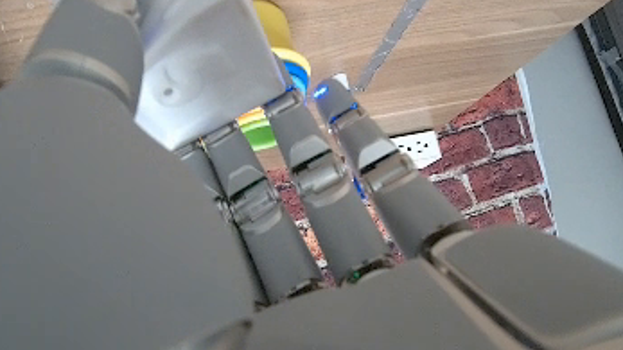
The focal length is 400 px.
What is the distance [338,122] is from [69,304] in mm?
121

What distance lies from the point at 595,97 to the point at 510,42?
1483 millimetres

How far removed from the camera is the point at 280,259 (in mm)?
117

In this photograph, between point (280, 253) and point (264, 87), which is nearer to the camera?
point (280, 253)

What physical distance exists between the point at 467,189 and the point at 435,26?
0.426 metres

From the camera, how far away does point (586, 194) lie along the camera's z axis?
159.5 cm

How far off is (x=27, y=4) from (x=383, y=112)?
0.434 meters

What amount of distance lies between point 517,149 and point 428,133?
0.641 feet

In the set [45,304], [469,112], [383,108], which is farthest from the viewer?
[469,112]

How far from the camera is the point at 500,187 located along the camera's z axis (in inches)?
29.79

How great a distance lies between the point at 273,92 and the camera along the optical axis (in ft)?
0.468

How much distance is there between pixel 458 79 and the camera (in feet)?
1.725

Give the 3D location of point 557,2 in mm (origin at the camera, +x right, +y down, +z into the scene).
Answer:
(216, -141, 405)

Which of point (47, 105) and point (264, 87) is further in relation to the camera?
point (264, 87)

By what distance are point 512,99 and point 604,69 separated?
1.124 meters

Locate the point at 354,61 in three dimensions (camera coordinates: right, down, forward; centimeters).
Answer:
(3.8, -10.0, 40.4)

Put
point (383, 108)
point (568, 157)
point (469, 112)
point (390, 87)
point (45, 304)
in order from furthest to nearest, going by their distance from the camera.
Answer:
1. point (568, 157)
2. point (469, 112)
3. point (383, 108)
4. point (390, 87)
5. point (45, 304)

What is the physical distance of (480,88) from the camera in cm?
57.9

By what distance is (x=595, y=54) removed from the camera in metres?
1.689

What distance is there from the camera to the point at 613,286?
0.063 metres

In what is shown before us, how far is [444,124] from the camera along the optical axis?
27.65 inches

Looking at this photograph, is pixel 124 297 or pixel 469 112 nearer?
pixel 124 297

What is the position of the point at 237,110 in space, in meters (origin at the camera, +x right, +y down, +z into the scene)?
(-0.027, -0.021, 0.141)
